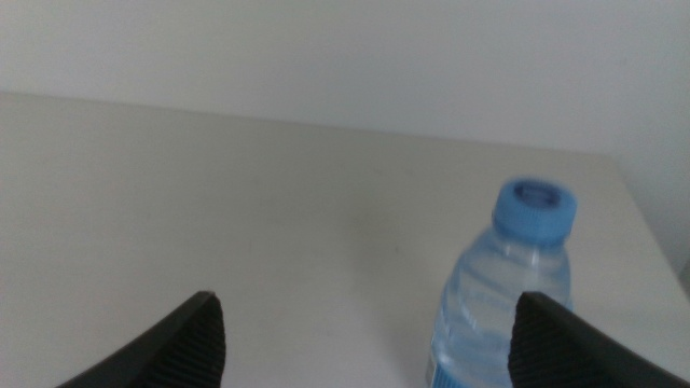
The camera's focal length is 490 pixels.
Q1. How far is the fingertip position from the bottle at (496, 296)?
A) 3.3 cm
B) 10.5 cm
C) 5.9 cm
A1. B

